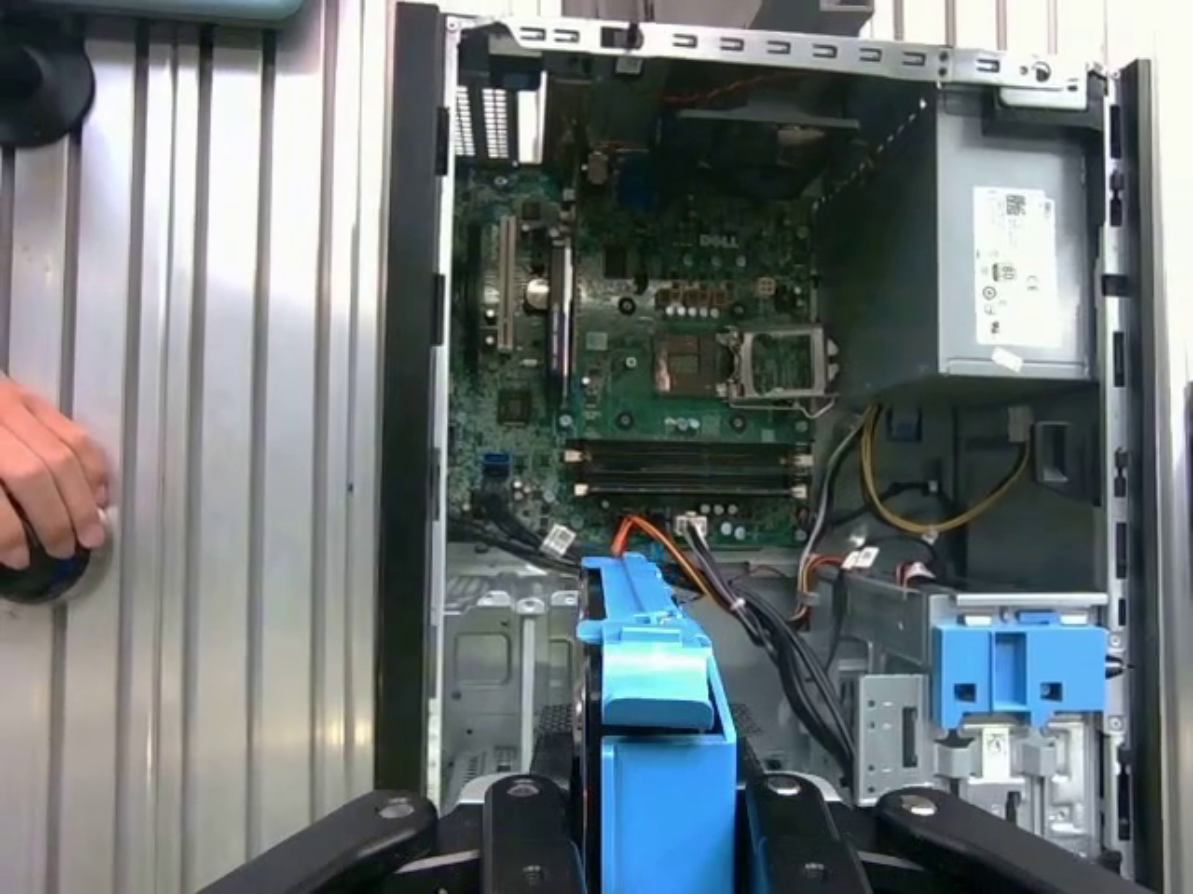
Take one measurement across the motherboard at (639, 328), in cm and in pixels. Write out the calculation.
Real span ≈ 20.6 cm
Endpoints: (635, 512), (643, 197)
Span in the image = sqrt((643 - 635)^2 + (512 - 197)^2) = 315 px
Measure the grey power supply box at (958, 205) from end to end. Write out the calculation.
Real span ≈ 14.2 cm
Endpoints: (955, 90), (963, 378)
Span in the image = sqrt((963 - 955)^2 + (378 - 90)^2) = 288 px
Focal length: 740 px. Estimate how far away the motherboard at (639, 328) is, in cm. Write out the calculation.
Distance = focal length * real span / span in the image = 740 * 20.6 / 315 = 48.4 cm
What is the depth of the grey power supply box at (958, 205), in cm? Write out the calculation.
Distance = focal length * real span / span in the image = 740 * 14.2 / 288 = 36.5 cm
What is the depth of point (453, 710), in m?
0.474
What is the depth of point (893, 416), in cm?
50.4
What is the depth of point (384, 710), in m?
0.307
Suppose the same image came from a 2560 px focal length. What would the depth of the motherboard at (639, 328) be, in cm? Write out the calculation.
Distance = focal length * real span / span in the image = 2560 * 20.6 / 315 = 167.4 cm
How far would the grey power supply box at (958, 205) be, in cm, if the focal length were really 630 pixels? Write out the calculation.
Distance = focal length * real span / span in the image = 630 * 14.2 / 288 = 31.1 cm
